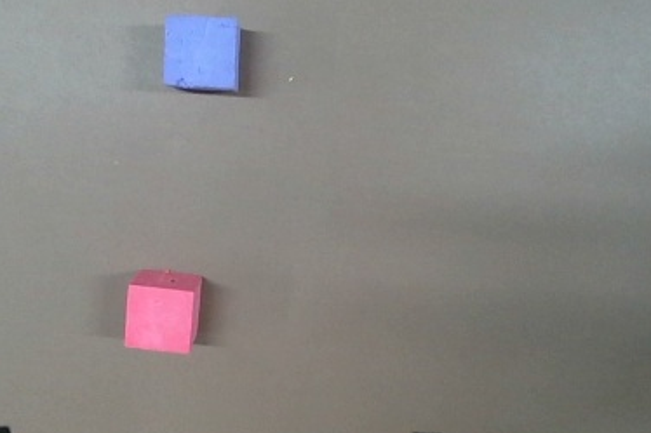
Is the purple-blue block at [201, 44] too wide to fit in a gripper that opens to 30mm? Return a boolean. True
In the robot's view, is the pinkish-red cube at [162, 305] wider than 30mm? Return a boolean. True
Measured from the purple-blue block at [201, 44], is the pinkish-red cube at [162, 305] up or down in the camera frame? Down.
